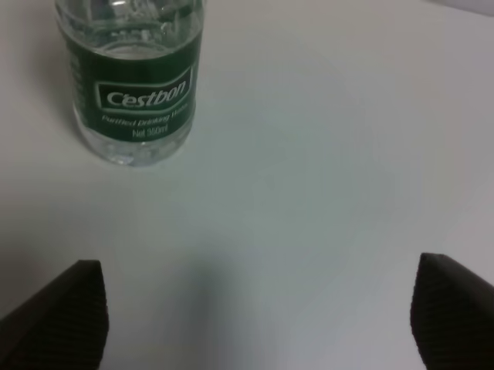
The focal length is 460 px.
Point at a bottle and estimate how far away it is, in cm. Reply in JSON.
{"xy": [134, 49], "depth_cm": 17.8}
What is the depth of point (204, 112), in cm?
27.5
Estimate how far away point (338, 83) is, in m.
0.307
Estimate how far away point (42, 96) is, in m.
0.262
